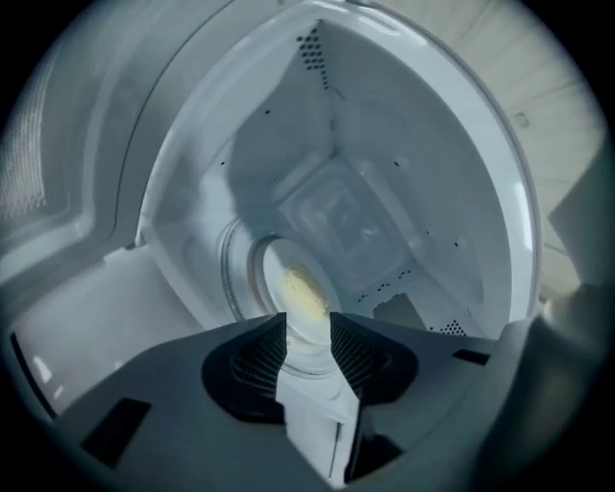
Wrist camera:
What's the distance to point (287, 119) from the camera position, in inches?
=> Roughly 4.4 in
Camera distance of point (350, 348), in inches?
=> Roughly 2.8 in
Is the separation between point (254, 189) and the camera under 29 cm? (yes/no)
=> Yes
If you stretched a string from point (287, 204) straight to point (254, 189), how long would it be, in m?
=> Roughly 0.108 m
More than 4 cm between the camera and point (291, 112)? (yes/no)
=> Yes
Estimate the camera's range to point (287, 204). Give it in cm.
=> Roughly 29.5 cm
